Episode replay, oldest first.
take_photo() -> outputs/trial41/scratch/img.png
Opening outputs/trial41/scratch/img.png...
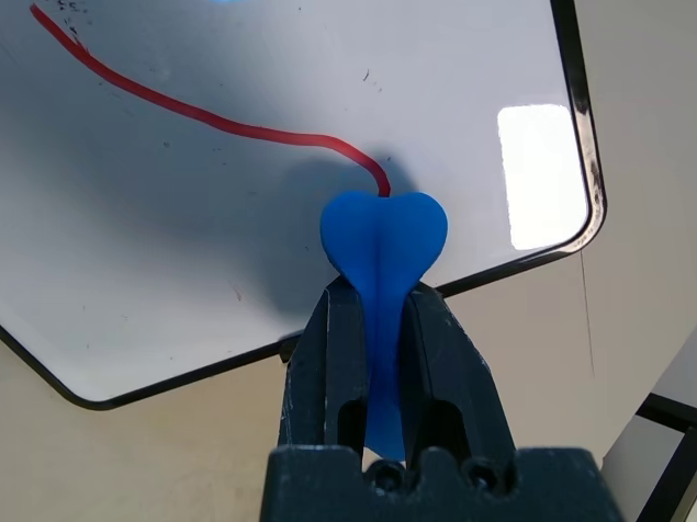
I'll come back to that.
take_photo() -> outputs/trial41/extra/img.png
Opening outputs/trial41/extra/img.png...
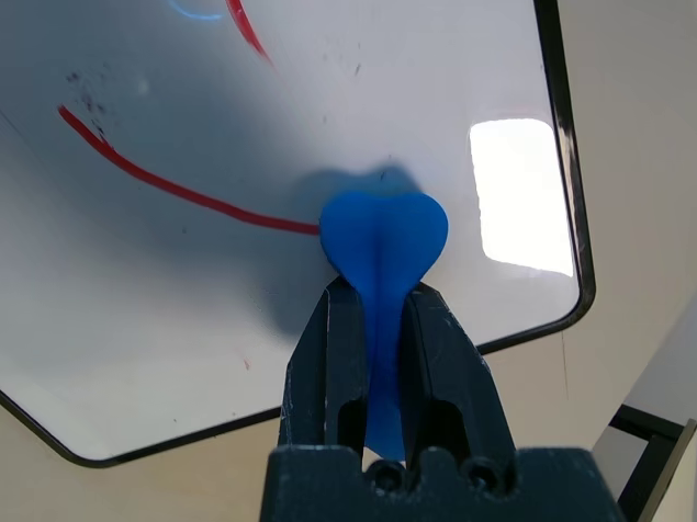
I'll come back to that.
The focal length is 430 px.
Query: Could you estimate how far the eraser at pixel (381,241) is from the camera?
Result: The eraser at pixel (381,241) sits about 10.6 centimetres away.
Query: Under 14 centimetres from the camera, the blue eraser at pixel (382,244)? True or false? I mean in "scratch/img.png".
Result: true
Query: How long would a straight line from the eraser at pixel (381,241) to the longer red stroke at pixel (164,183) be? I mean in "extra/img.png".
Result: 6.2 centimetres
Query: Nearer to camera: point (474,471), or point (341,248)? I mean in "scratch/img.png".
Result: Point (474,471) is nearer.
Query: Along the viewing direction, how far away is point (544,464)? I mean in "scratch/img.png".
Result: 6.2 centimetres, roughly.
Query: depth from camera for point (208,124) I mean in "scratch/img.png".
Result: 12.4 centimetres from the camera.
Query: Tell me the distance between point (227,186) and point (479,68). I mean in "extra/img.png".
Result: The distance is about 7.5 centimetres.
